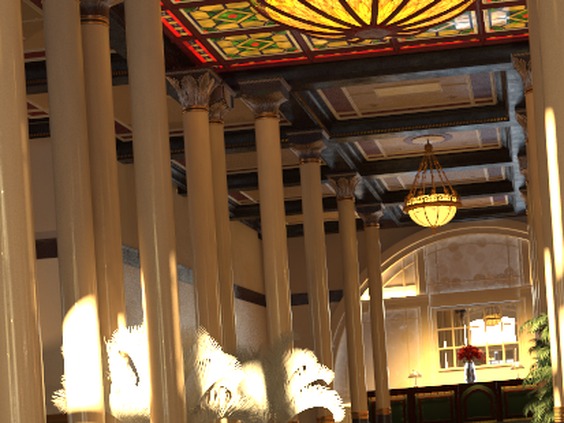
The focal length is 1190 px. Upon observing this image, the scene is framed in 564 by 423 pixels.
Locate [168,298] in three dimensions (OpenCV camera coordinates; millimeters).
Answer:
(-1082, 860, 11817)

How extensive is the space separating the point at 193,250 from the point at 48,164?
5410 mm

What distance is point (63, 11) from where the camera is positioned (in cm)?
1244

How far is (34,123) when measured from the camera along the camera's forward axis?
812 inches

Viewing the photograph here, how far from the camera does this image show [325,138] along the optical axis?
2129 cm

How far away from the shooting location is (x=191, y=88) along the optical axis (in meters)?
17.1

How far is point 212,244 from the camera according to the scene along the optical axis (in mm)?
16826

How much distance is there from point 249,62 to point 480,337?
17.0 m

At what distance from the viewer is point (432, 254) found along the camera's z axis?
3318cm

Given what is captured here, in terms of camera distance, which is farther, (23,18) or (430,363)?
(430,363)

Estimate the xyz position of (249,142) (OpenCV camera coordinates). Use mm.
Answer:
(-574, -1208, 22116)

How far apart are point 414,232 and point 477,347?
469 cm

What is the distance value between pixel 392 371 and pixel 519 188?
7.37 meters

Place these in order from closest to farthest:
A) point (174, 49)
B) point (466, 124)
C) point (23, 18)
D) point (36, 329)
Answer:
point (36, 329) < point (23, 18) < point (174, 49) < point (466, 124)

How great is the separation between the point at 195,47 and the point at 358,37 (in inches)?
119

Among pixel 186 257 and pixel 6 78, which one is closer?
pixel 6 78

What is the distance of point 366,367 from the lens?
33.1m

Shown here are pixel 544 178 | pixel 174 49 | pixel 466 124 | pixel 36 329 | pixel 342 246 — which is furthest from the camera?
pixel 342 246

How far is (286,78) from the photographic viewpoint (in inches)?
715

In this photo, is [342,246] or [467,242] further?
[467,242]

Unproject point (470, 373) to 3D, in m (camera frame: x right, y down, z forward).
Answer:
(4.85, 4.10, 29.82)

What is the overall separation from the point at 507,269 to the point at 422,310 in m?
2.61

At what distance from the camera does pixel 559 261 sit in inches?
306
